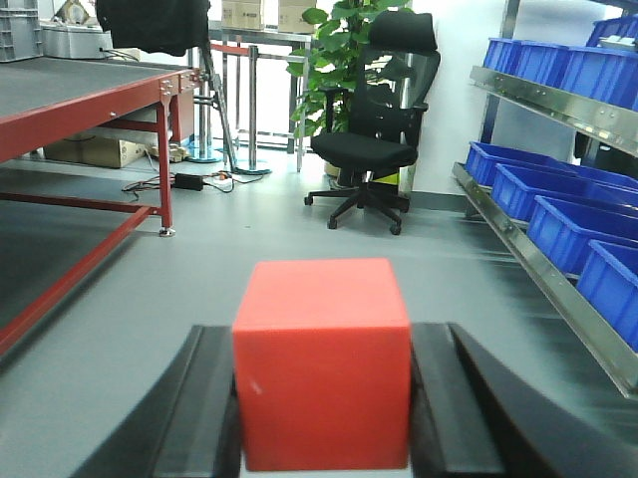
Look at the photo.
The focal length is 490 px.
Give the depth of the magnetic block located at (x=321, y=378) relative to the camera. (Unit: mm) 96 millimeters
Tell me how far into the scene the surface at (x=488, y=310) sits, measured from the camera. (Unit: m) 2.110 meters
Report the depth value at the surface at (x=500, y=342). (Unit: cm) 189.5 centimeters
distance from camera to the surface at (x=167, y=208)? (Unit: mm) 2528 millimeters
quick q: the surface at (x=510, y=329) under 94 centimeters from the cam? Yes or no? No
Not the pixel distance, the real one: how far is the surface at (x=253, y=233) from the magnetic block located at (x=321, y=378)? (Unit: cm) 258.3 centimeters
